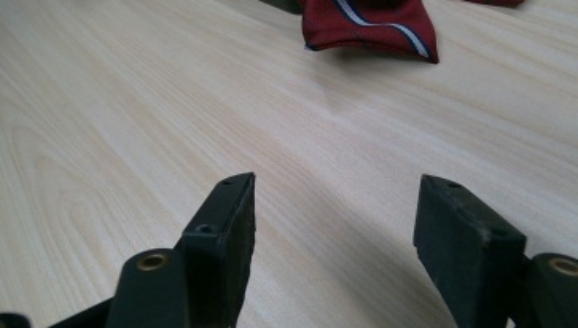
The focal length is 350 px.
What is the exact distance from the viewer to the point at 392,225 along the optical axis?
0.13 meters

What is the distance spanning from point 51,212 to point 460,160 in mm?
205

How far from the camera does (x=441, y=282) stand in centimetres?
8.3

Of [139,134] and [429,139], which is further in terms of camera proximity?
[139,134]

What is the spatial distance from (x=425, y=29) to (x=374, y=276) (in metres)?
0.11

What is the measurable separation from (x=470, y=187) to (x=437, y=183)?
0.05 m

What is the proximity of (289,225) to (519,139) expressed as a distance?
97mm

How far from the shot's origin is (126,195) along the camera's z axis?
179 millimetres

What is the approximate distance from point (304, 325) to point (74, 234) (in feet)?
0.42

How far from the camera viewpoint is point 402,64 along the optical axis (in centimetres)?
16.2

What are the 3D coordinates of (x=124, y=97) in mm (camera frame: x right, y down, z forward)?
(-99, -40, 213)

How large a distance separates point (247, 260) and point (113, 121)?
155 mm

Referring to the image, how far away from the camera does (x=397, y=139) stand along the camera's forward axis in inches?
5.75

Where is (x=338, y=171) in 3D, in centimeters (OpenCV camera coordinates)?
(2.1, 0.3, 14.8)

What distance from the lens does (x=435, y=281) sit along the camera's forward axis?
0.282 ft

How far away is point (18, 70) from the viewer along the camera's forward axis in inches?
10.48

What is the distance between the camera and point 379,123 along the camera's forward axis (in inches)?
5.98

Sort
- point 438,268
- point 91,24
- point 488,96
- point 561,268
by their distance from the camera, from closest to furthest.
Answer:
point 561,268 < point 438,268 < point 488,96 < point 91,24

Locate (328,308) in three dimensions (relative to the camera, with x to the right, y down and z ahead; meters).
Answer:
(0.015, 0.053, 0.125)

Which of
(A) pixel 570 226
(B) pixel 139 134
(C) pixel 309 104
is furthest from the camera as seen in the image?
(B) pixel 139 134

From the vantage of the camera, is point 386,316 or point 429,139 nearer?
point 386,316

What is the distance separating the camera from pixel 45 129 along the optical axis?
0.22m

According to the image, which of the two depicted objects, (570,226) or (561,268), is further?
(570,226)
